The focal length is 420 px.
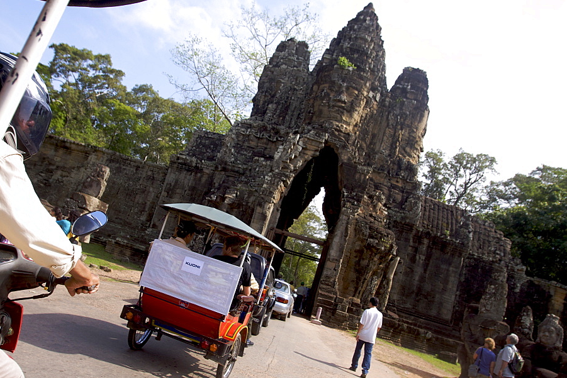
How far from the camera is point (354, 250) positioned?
697 inches

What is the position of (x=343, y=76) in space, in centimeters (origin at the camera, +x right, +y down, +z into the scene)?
(307, -574, 2127)

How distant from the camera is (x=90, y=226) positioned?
8.00 feet

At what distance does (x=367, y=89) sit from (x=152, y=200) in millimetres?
12280

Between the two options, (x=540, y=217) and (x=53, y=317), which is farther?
(x=540, y=217)

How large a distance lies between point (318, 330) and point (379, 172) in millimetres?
10428

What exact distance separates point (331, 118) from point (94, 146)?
12088mm

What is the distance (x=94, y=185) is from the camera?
13651 mm

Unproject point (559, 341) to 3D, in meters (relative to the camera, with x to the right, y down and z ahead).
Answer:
(6.70, 3.72, 10.37)

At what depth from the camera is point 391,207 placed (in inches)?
877

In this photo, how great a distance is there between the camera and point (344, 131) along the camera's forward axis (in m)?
20.2

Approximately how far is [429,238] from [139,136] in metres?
24.7

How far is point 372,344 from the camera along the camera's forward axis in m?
8.92

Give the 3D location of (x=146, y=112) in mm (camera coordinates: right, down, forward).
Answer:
(-13285, -7375, 40010)

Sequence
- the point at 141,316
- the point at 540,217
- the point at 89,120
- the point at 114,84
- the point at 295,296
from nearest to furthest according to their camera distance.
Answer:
the point at 141,316
the point at 295,296
the point at 540,217
the point at 89,120
the point at 114,84

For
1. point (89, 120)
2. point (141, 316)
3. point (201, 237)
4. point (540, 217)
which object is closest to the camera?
point (141, 316)

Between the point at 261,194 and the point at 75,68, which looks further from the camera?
the point at 75,68

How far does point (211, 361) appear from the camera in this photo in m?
6.51

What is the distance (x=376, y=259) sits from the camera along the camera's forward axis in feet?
57.5

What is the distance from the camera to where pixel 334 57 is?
72.2ft

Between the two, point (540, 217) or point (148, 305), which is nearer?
point (148, 305)

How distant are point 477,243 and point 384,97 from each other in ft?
31.7

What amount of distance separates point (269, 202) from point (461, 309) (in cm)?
1189
